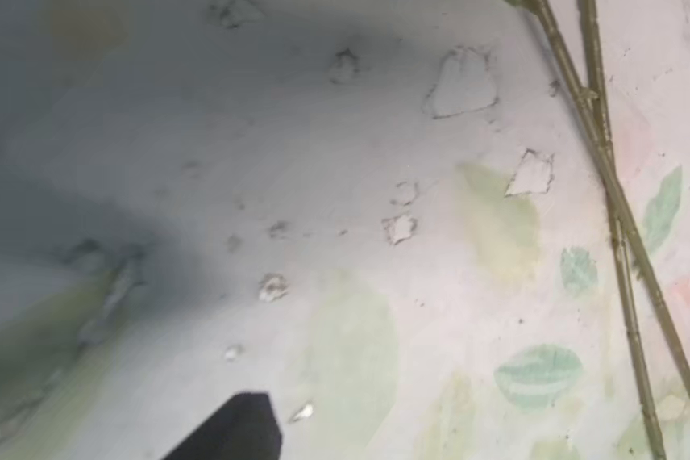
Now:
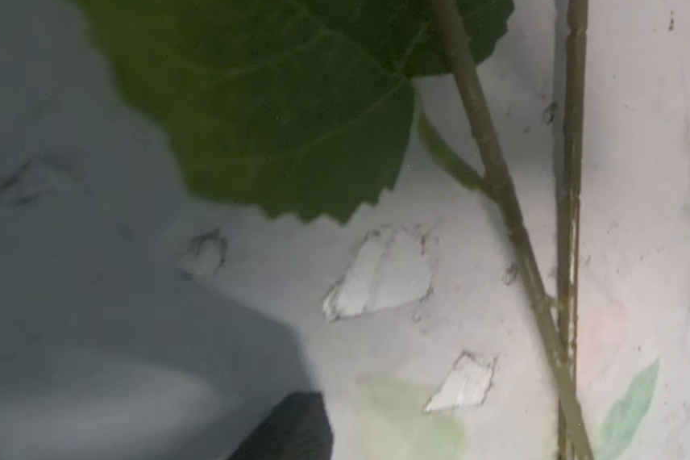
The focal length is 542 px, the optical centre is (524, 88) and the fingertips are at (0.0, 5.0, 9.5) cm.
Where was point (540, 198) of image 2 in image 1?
[567, 24]
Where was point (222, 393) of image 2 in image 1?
[367, 167]
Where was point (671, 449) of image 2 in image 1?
out of view
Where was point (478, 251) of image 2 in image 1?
[527, 69]
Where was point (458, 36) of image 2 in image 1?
out of view
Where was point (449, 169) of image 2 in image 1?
out of view
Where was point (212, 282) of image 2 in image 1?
[351, 86]
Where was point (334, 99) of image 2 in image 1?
out of view
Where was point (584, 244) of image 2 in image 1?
[606, 63]
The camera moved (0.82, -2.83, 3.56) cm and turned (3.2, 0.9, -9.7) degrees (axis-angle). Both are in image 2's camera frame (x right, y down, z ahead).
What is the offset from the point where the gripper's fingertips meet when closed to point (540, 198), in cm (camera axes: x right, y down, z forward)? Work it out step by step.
Match in image 1: (567, 24)
Lens distortion: small, but non-square pixels can throw off triangulation
Estimated depth ~ 11.9 cm
Right of the camera ~ 0.3 cm
Down from the camera ~ 2.2 cm
Offset = (right, down, depth) - fingertips = (0.3, 2.2, 11.9) - (0.0, 5.0, 9.5) = (0.3, -2.8, 2.4) cm
Between the fingers? no
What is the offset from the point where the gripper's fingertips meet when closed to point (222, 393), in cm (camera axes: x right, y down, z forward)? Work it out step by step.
Match in image 1: (367, 167)
Lens distortion: small
Corrected for the turn = (367, 167) rotated by (-3.2, -0.9, 9.7) degrees = (343, 170)
Disparity in y = 170 - 393 = -223 px
Pixels from centre = 170 - 88 = 82 px
Depth = (focal length * move down - pixels from centre * move ahead) / disparity = (542 * (-2.83) - 82 * 3.56) / (-223) = (-1533.86 - 291.92) / (-223) = -1825.78 / (-223) = 8.2 cm
Right of the camera ~ -4.5 cm
Down from the camera ~ 4.3 cm
Offset = (right, down, depth) - fingertips = (-4.5, 4.3, 8.2) - (0.0, 5.0, 9.5) = (-4.5, -0.7, -1.3) cm
Between the fingers? maybe
